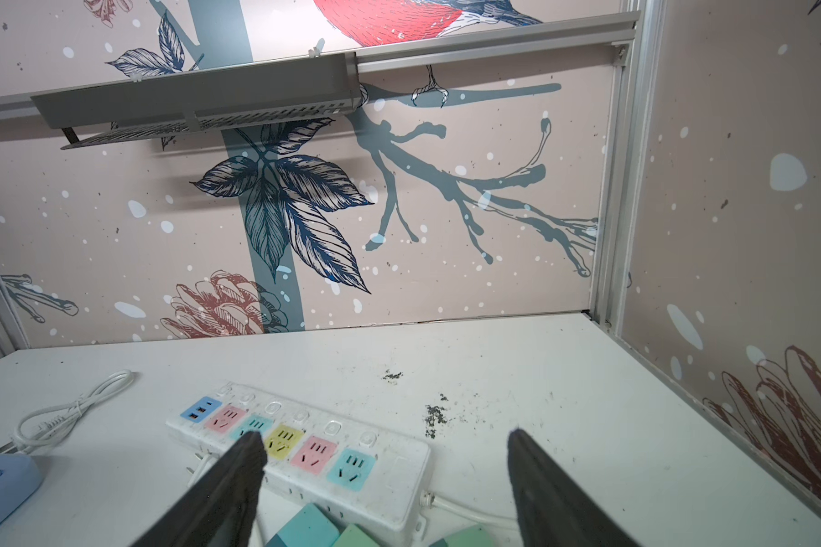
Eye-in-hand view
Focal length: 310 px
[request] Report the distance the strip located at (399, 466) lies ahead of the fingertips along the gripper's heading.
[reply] 4.3 inches
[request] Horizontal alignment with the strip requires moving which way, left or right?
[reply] right
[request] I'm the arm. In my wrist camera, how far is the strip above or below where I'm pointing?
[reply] down 7.2 inches
